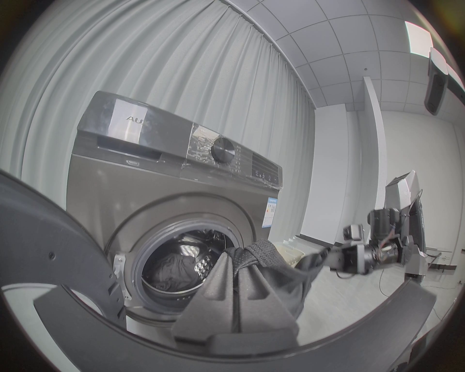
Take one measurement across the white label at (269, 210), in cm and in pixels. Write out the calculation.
Physical span ≈ 11.7 cm
Edges: (266, 227), (273, 198)
Span in pixels = √((273 − 266)² + (227 − 198)²) = 30 px
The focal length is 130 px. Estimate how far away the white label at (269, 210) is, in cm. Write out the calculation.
Distance = focal length × physical span ÷ span in pixels = 130 × 11.7 ÷ 30 = 50.7 cm
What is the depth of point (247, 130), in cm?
109.7
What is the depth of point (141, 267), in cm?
21.0
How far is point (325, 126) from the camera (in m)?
2.199
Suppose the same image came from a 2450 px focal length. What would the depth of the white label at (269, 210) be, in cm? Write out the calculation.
Distance = focal length × physical span ÷ span in pixels = 2450 × 11.7 ÷ 30 = 955.5 cm
